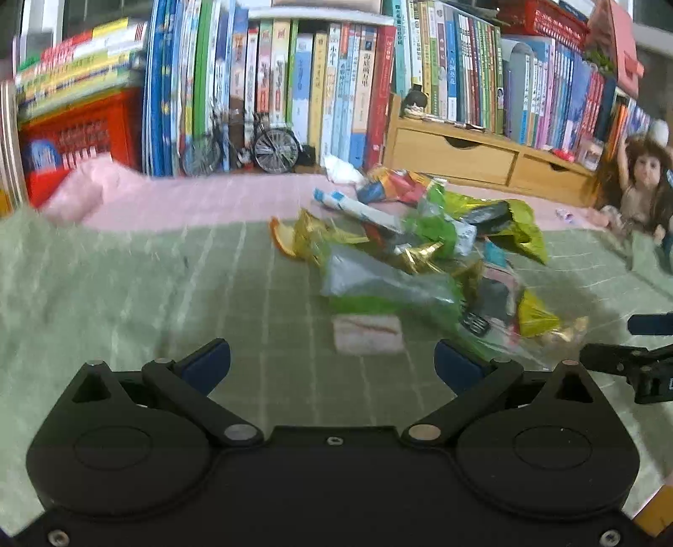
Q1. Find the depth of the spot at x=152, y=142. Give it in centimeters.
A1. About 36.4 centimeters

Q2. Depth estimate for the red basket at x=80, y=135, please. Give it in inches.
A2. About 12.1 inches

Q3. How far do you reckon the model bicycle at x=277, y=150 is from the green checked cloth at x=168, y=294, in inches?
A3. About 11.3 inches

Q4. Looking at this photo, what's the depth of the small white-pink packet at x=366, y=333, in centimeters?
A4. About 19.2 centimeters

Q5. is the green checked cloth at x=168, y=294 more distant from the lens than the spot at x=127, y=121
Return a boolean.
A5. False

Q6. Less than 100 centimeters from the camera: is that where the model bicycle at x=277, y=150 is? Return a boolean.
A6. True

